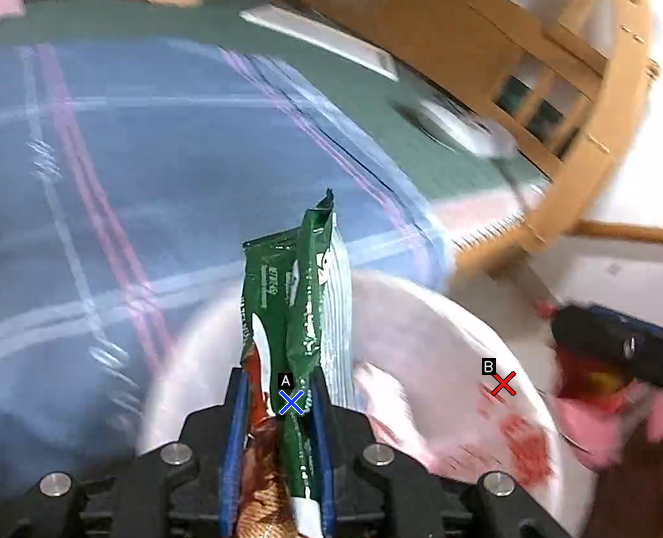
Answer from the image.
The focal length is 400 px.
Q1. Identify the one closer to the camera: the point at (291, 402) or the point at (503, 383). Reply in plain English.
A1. Looking at the point at (291, 402) and the point at (503, 383), the camera sits closer to the point at (291, 402).

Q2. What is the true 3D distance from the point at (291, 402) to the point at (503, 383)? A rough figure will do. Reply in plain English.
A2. The distance separating the point at (291, 402) and the point at (503, 383) is roughly 10in.

